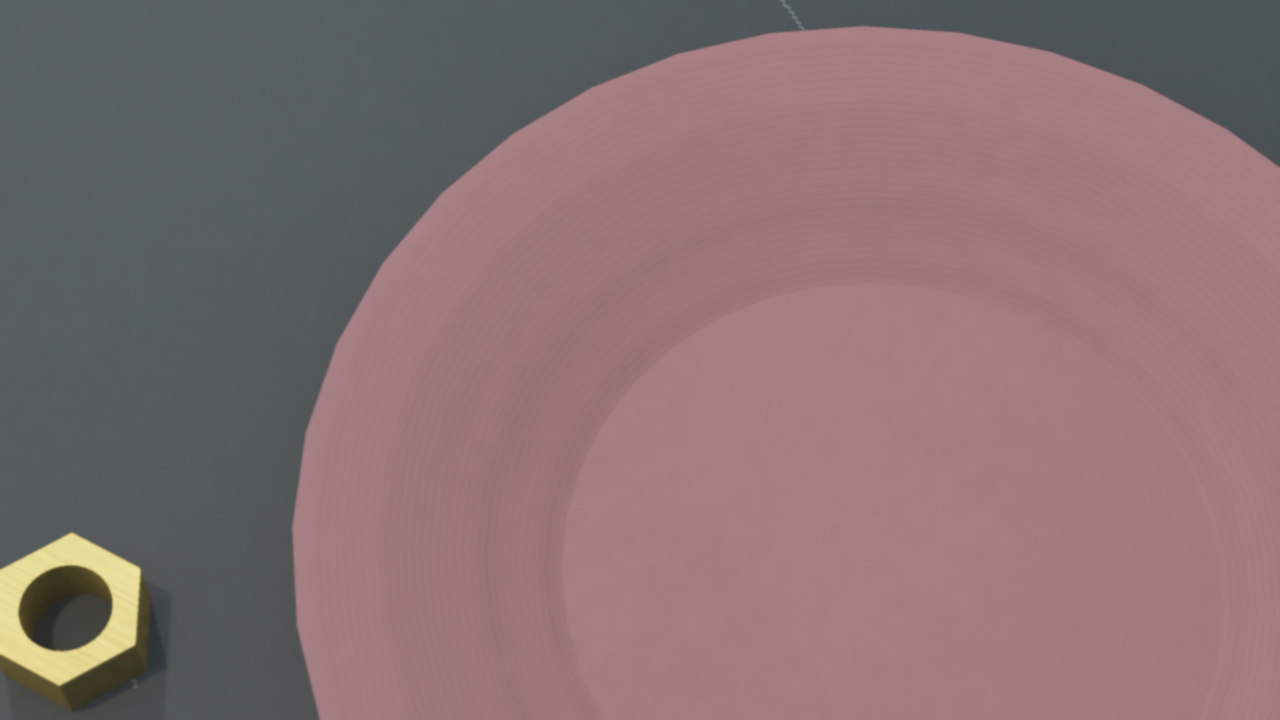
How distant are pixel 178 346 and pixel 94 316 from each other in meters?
0.014

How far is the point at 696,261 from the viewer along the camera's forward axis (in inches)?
14.20

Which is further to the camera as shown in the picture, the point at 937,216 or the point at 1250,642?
the point at 937,216

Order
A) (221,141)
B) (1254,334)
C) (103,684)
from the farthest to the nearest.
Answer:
(221,141), (1254,334), (103,684)

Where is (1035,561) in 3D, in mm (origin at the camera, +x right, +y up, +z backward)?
(56, -28, -343)

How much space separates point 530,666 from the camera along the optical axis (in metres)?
0.330

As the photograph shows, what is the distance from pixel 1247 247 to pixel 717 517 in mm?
87

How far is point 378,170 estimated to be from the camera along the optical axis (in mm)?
376

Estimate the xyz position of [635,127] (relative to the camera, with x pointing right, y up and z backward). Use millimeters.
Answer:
(-1, 34, -361)

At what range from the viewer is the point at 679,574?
341 mm

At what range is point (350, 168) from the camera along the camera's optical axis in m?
0.376

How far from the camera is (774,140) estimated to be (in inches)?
14.35

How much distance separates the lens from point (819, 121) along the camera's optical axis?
36.5cm

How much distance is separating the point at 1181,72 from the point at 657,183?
0.091 meters

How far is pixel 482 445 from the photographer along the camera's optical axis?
342mm

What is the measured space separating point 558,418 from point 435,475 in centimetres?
2.2
